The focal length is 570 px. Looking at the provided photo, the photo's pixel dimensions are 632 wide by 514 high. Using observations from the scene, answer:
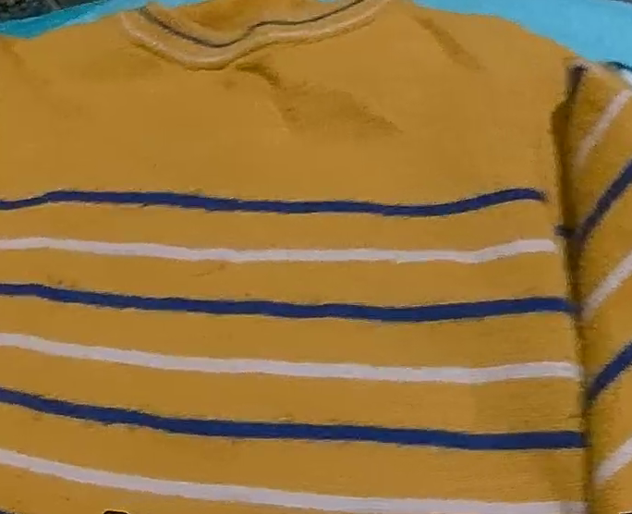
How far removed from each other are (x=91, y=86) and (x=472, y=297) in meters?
0.178

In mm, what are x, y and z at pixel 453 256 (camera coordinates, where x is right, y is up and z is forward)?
(40, 1, 166)

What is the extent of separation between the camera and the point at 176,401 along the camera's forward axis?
152 millimetres

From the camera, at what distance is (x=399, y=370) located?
15.0cm

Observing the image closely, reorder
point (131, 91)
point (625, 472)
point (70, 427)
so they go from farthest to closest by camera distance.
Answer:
point (131, 91), point (70, 427), point (625, 472)

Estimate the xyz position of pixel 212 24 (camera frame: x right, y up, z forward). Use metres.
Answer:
(-0.045, 0.100, 0.226)

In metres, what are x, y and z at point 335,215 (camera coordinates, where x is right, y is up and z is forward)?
(0.006, 0.013, 0.176)

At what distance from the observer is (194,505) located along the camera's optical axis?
0.447 ft

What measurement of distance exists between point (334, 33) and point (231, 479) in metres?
0.163

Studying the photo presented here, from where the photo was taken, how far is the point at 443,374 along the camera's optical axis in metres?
0.147

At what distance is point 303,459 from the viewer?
0.140 m

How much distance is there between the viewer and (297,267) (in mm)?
169

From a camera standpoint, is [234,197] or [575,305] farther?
[234,197]

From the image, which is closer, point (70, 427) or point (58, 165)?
point (70, 427)

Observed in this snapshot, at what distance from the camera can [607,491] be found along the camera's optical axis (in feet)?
0.396

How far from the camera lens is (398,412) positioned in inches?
5.65

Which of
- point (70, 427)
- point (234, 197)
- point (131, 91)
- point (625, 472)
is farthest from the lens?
point (131, 91)

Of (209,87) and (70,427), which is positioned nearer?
(70,427)

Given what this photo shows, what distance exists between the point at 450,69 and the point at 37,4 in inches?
12.63

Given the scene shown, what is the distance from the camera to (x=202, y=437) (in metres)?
0.146

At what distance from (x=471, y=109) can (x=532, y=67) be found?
0.114ft

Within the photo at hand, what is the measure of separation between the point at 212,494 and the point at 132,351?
0.163ft

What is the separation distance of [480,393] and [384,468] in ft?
0.107
